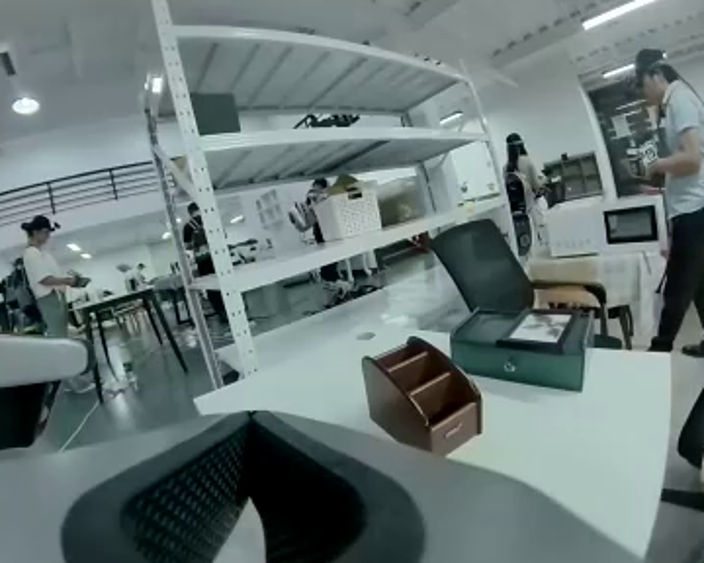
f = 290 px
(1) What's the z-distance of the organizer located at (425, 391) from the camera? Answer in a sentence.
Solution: Looking through the camera, the organizer located at (425, 391) is about 43 centimeters away.
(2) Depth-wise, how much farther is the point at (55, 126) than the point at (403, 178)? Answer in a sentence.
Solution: Relative to the point at (403, 178), the point at (55, 126) is further back by 184 centimeters.
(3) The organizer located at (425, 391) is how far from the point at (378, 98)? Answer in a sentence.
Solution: The distance separating the point at (378, 98) and the organizer located at (425, 391) is roughly 199 centimeters.
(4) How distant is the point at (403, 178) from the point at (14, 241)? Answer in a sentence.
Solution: The point at (14, 241) and the point at (403, 178) sit about 701 centimeters from each other.
